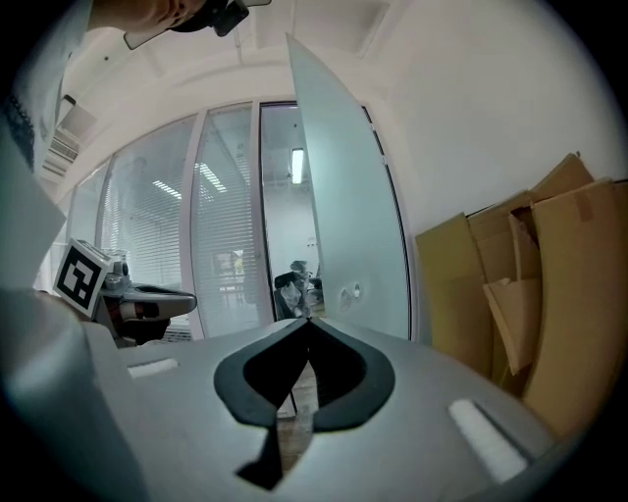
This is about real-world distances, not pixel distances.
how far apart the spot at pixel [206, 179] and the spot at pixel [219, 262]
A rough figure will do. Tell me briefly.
Looks like 487 millimetres.
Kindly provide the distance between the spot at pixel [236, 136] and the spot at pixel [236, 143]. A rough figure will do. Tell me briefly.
Roughly 61 millimetres.
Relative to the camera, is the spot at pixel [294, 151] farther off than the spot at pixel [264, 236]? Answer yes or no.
yes
